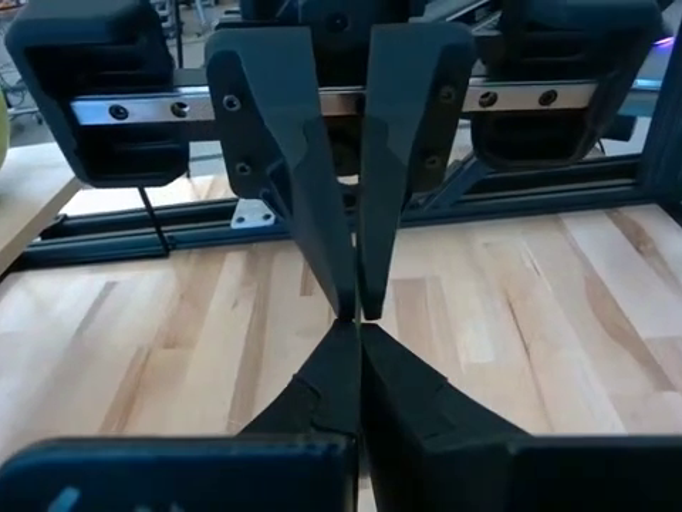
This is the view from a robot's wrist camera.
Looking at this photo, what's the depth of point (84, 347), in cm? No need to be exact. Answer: 41
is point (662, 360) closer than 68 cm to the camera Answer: Yes
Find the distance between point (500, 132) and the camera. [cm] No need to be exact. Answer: 17
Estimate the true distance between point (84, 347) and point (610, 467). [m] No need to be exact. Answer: 0.46
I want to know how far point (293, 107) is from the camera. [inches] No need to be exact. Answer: 5
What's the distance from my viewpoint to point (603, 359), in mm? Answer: 340
